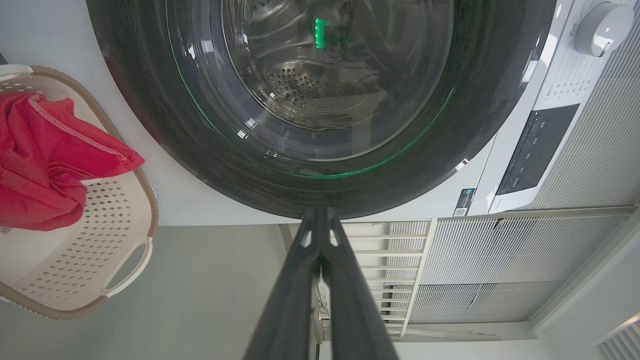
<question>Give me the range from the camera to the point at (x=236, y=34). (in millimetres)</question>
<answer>324 millimetres</answer>
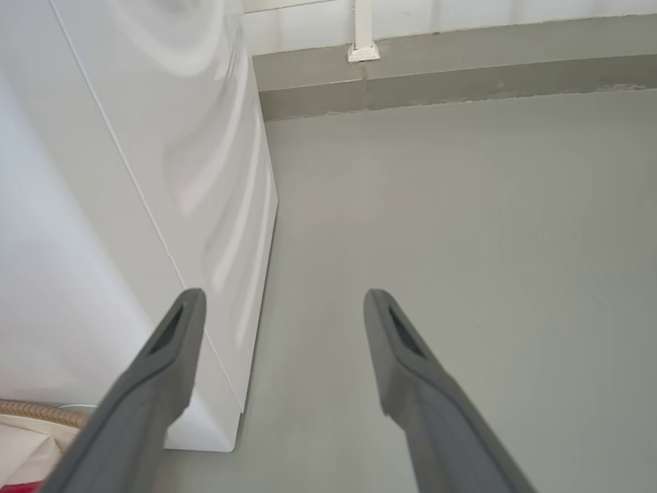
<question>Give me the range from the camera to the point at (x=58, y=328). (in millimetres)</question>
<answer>242 millimetres</answer>
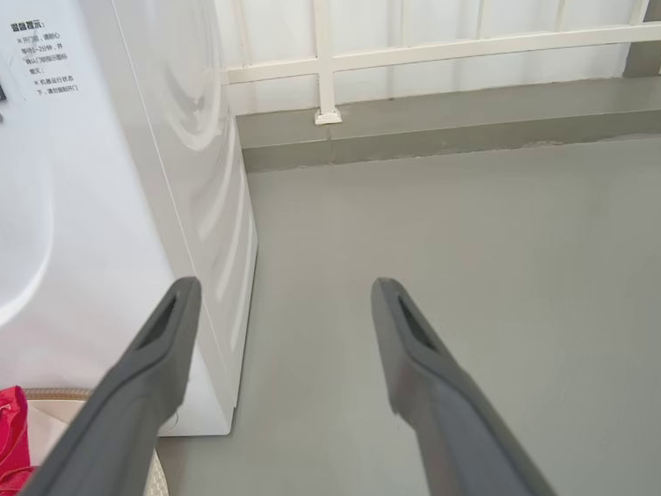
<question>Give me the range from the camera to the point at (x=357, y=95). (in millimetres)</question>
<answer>1315 millimetres</answer>
